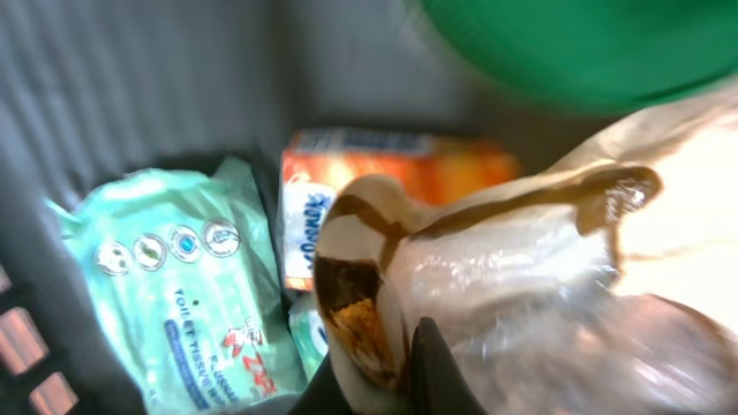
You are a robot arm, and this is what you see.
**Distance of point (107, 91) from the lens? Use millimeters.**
138mm

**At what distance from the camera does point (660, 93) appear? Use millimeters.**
130mm

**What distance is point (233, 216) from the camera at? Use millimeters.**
140mm

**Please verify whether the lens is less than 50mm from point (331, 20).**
no

